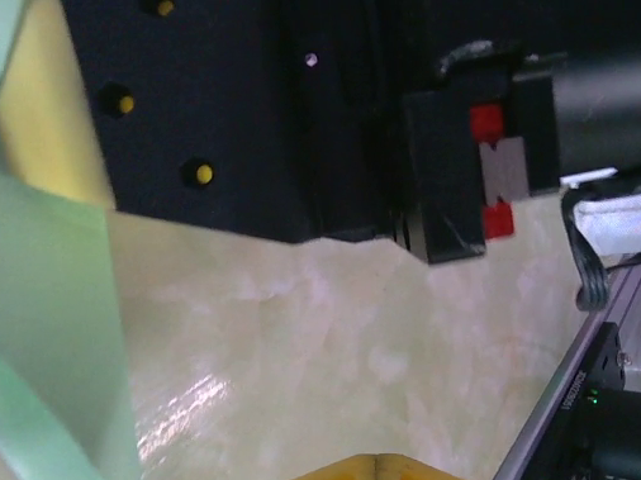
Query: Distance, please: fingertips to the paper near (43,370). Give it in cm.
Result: About 7.9 centimetres.
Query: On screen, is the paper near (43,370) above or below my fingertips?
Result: Above.
